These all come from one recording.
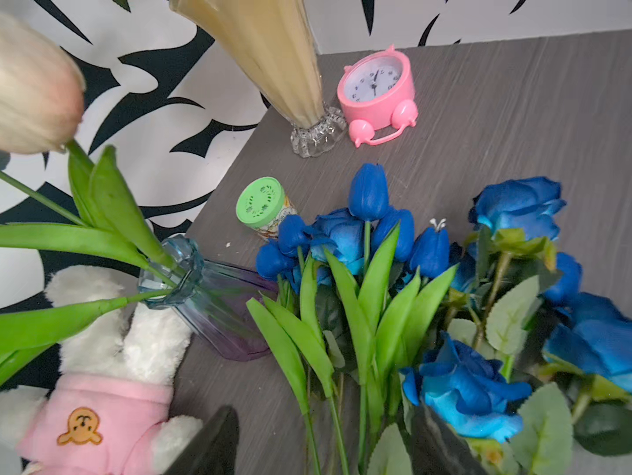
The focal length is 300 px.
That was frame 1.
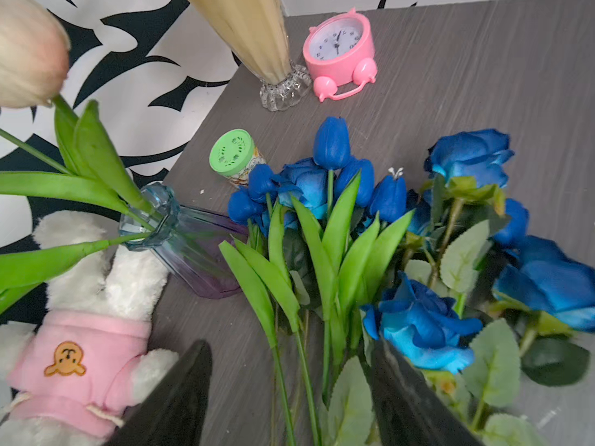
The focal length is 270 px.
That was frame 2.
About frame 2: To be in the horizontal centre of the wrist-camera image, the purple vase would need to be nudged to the right.
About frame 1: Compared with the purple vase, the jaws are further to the right in the image.
